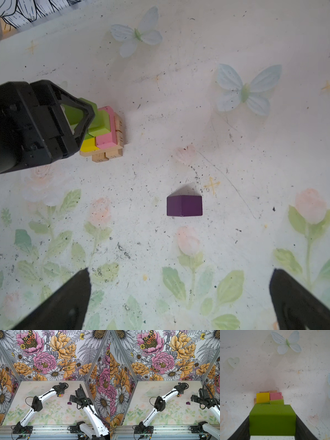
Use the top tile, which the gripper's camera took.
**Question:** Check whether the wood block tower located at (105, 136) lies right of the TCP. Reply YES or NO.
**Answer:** NO

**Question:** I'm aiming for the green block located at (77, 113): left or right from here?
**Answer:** left

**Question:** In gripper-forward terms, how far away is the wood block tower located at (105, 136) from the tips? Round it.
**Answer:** about 23 cm

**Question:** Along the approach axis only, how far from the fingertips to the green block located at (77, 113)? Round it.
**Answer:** about 18 cm

